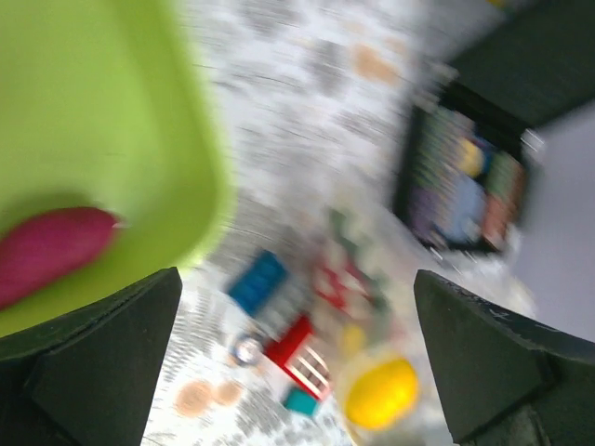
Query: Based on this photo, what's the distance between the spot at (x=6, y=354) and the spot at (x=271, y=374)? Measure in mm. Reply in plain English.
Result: The segment joining the spot at (x=6, y=354) and the spot at (x=271, y=374) has a length of 434 mm.
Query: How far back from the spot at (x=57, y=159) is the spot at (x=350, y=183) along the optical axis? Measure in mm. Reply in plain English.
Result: Taking the spot at (x=57, y=159) as the reference, the spot at (x=350, y=183) is farther away by 189 mm.
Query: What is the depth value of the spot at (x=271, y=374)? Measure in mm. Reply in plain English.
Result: Measured from the camera, the spot at (x=271, y=374) is 473 mm away.
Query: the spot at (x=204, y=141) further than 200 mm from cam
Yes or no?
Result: yes
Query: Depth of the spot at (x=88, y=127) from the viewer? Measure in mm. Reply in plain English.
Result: The distance from the camera to the spot at (x=88, y=127) is 317 mm.
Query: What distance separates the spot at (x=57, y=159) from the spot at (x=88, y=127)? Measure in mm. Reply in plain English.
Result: Between the spot at (x=57, y=159) and the spot at (x=88, y=127), the distance is 34 mm.
